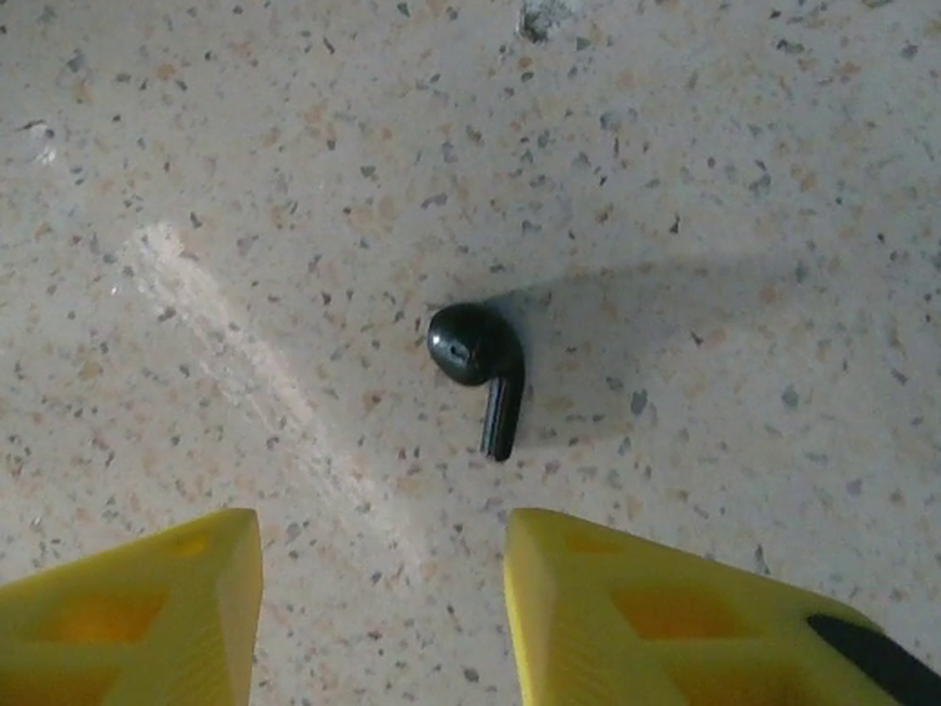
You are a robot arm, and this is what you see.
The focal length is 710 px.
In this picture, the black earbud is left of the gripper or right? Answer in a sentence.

Relative to the gripper, the black earbud is on the right.

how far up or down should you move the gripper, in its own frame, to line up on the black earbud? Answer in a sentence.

In the wrist camera image, the vertical offset of the black earbud from the gripper's pointing line is 0.004 m up.

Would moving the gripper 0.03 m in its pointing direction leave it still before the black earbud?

yep

